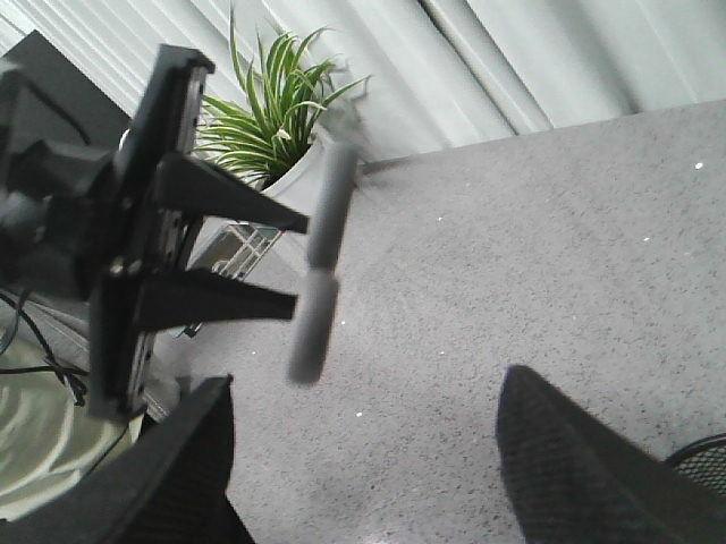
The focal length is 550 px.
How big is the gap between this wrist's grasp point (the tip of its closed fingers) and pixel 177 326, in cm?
15.3

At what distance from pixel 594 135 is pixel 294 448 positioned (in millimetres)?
519

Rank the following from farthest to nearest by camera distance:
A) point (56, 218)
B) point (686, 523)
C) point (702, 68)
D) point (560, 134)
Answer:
point (560, 134) > point (702, 68) > point (56, 218) > point (686, 523)

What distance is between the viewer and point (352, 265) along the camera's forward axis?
897mm

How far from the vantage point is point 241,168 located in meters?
1.097

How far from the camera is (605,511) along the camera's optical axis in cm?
6.9

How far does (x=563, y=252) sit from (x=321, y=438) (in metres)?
0.330

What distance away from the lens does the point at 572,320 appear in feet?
1.625

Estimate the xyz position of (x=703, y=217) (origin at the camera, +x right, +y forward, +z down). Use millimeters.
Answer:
(287, 478, -37)

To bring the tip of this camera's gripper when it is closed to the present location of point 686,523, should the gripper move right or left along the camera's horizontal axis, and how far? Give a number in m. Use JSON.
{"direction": "right", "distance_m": 0.034}

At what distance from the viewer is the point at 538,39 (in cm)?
66.7

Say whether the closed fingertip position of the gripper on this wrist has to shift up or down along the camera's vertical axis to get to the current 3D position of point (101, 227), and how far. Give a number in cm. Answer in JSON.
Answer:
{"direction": "up", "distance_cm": 4.5}

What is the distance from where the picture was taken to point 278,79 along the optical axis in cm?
100.1

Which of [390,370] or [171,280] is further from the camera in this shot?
[390,370]

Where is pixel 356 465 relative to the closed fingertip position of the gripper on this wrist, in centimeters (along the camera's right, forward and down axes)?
(-1.1, 43.5, 17.1)

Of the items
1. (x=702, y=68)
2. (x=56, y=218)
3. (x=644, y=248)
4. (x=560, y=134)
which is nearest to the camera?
(x=56, y=218)

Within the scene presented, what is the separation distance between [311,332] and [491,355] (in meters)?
0.394

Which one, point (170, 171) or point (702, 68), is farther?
point (702, 68)

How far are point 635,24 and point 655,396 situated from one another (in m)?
0.393

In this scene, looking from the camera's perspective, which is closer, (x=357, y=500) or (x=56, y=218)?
(x=56, y=218)

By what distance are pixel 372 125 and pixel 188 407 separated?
1013mm

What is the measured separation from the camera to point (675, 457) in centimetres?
26.5

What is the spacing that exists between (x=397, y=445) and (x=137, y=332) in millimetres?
349

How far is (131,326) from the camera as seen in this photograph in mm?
241

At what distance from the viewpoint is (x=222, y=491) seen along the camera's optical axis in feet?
0.338

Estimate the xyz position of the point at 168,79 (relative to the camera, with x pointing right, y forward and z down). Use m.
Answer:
(-0.082, 0.232, -0.075)

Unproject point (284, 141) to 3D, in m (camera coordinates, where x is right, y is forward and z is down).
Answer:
(-0.158, 1.055, -0.226)
